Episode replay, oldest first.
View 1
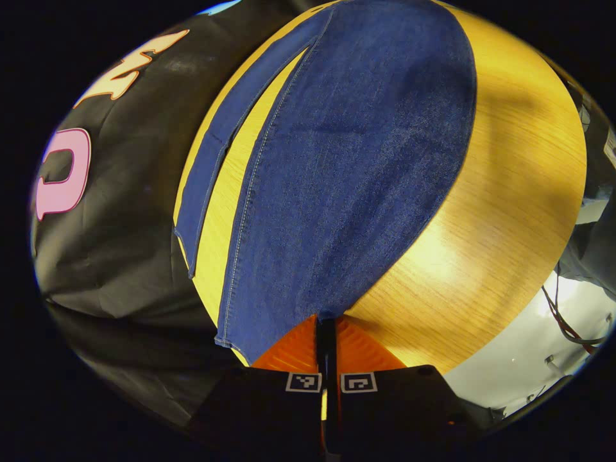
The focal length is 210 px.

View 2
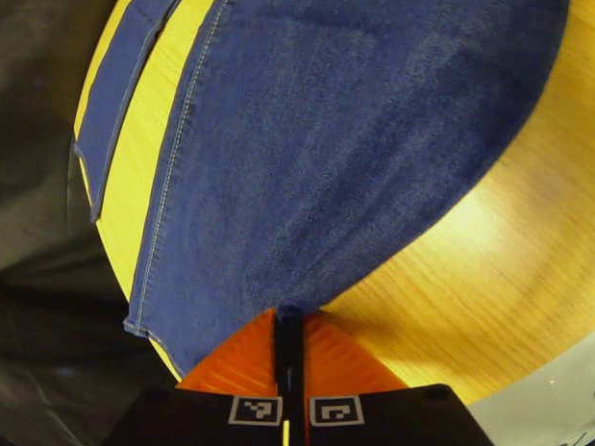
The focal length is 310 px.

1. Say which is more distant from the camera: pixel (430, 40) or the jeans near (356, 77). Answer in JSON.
{"value": "jeans near (356, 77)"}
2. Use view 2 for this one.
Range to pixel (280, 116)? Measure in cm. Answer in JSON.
{"value_cm": 13.6}
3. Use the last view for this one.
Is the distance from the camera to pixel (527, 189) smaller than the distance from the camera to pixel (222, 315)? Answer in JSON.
{"value": true}
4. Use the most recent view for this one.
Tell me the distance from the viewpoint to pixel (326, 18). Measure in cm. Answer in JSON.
{"value_cm": 11.1}
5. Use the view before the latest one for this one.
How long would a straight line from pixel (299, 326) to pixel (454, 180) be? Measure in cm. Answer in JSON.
{"value_cm": 13.0}
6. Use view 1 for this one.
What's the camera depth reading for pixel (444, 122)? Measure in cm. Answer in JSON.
{"value_cm": 8.0}
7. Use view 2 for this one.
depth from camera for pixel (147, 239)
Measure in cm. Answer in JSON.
{"value_cm": 24.3}
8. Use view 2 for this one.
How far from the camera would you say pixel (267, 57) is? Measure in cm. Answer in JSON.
{"value_cm": 13.6}
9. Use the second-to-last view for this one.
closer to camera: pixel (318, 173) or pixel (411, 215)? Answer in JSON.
{"value": "pixel (411, 215)"}
